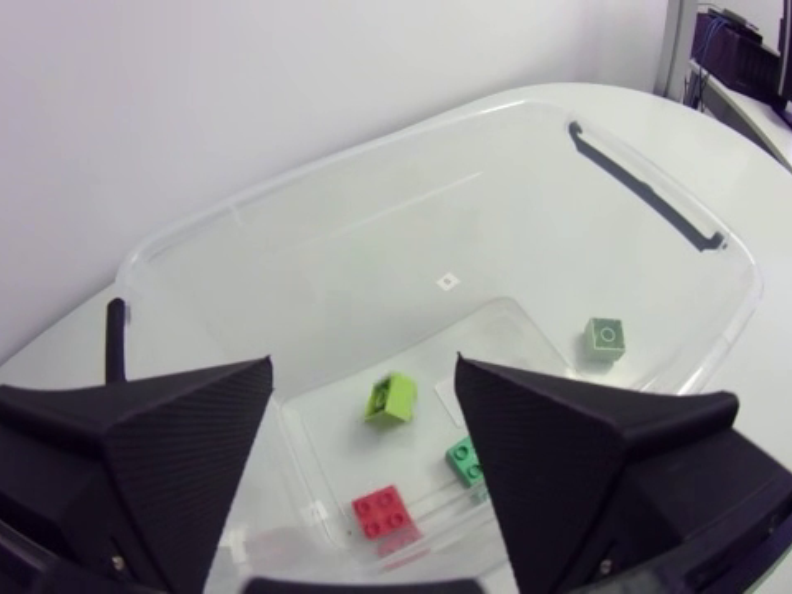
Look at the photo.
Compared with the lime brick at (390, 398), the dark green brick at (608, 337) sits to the right in the photo.
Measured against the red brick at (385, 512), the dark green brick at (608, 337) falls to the right in the image.
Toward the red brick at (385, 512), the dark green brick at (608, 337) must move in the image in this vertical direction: down.
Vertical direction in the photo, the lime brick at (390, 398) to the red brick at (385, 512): down.
